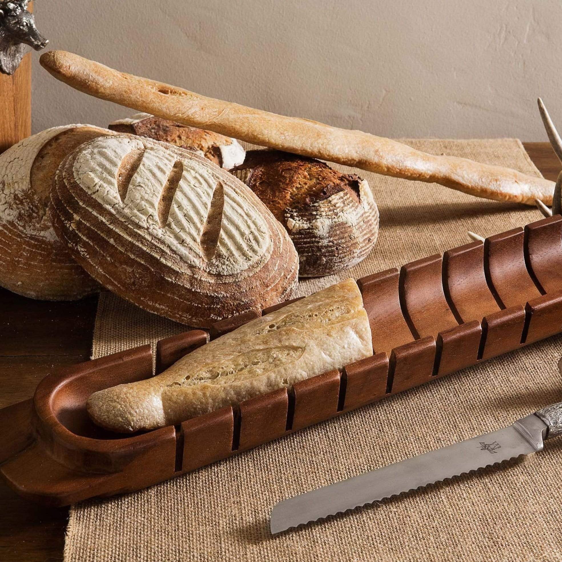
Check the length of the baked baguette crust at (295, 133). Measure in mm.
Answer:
537 mm
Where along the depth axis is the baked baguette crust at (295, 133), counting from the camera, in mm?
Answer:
1011 mm
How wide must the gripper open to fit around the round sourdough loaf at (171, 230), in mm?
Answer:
141 mm
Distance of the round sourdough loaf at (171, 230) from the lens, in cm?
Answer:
86.3 cm
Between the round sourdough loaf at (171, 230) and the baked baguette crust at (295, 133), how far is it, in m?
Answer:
0.214 m
